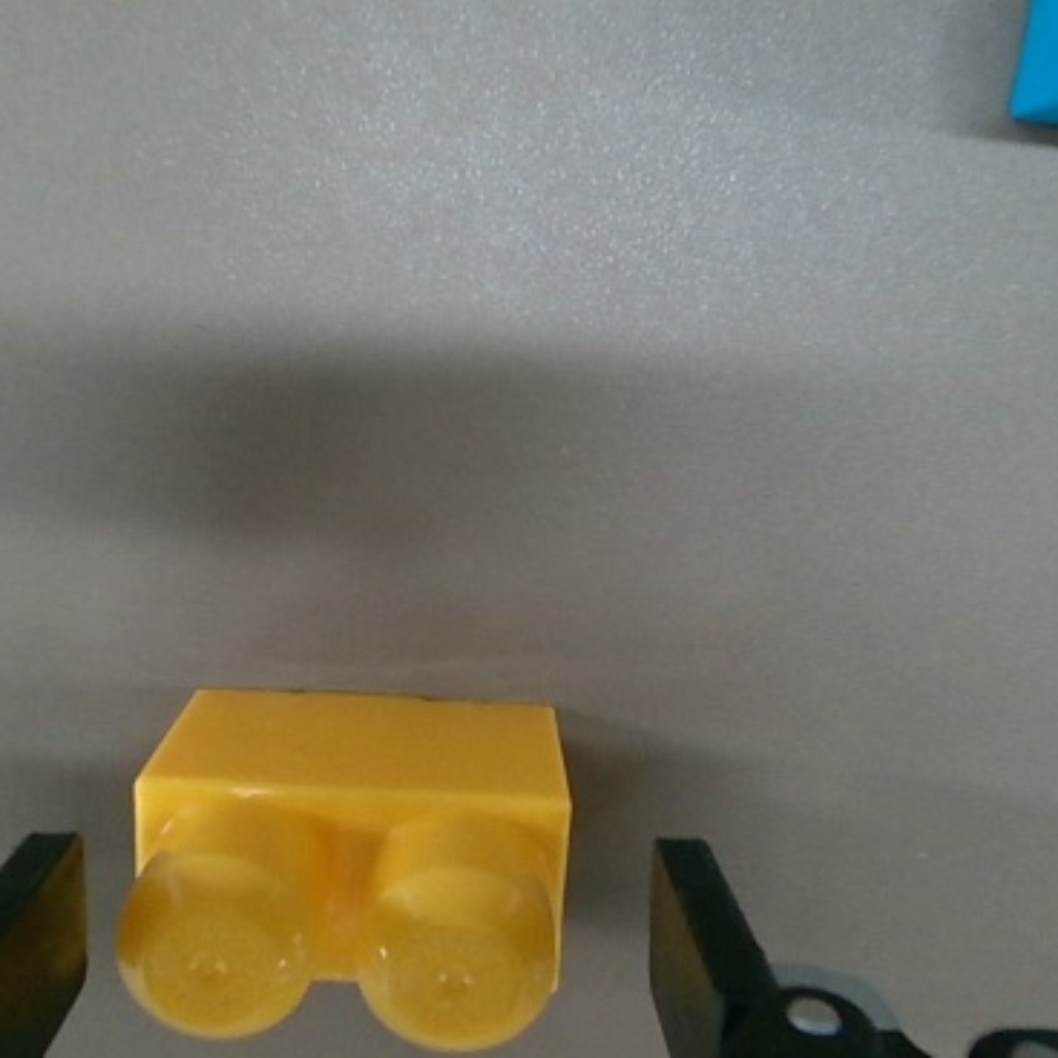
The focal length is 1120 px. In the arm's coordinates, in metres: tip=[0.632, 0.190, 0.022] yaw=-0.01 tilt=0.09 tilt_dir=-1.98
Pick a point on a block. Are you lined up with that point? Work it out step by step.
Block: pixel (357, 838)
Spot straight below the gripper: (370, 876)
Offset right in the image ≈ -0.001 m
Offset up in the image ≈ 0.009 m
Image right, in the arm's axes = (cos(yaw), sin(yaw)) = (cos(-0.01), sin(-0.01)) = (1.000, -0.010)
Image up, in the arm's axes = (-sin(yaw), cos(yaw)) = (0.010, 1.000)
Move = offset right * image right + offset up * image up = -0.001 * (1.000, -0.010) + 0.009 * (0.010, 1.000) = (-0.001, 0.009) m
New position = tip + move = (0.632, 0.190) + (-0.001, 0.009) = (0.631, 0.199) m
Length of the move = sqrt((-0.001)^2 + 0.009^2) = 0.009 m
Lined up (within 0.02 m)? 0.009 < 0.02, so yes
